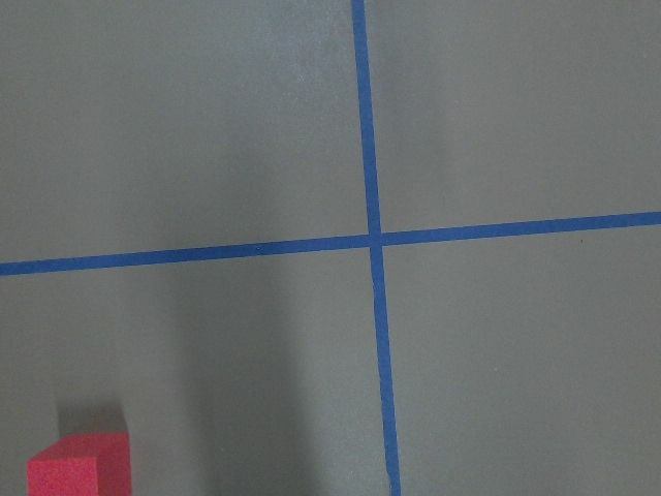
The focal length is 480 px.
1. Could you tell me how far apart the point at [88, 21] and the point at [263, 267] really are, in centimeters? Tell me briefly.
They're about 24.5 centimetres apart.
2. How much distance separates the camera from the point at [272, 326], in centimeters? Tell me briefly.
It's about 38.0 centimetres away.
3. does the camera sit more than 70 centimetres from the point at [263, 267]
no
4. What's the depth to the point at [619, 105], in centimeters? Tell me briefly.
It's about 37.8 centimetres away.
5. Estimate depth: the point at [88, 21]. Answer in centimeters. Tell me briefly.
Roughly 38.4 centimetres.
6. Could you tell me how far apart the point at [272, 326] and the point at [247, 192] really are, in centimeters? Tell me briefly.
Roughly 10.8 centimetres in a straight line.
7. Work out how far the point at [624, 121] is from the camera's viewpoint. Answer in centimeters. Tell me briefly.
Around 37.8 centimetres.
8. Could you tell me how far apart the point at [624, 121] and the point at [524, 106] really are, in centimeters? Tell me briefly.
Roughly 8.1 centimetres.
